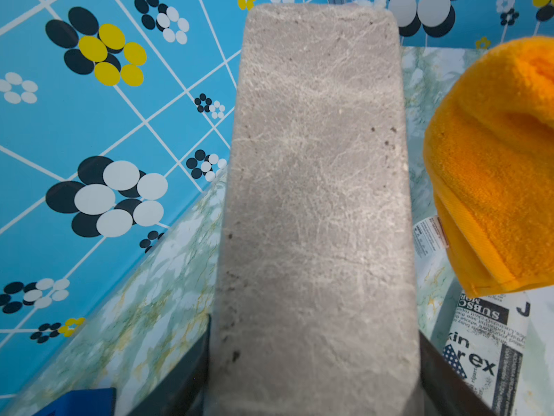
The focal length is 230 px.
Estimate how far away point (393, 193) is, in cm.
7.9
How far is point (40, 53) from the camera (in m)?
0.33
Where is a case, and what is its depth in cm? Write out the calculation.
Position in the image: (318, 181)
Edge pixels: (224, 211), (410, 211)
Apparent span = 410 - 224 = 186 px
True span ≈ 6.3 cm
Distance = focal length · true span / apparent span = 230 · 6.3 / 186 = 7.8 cm
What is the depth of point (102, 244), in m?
0.47
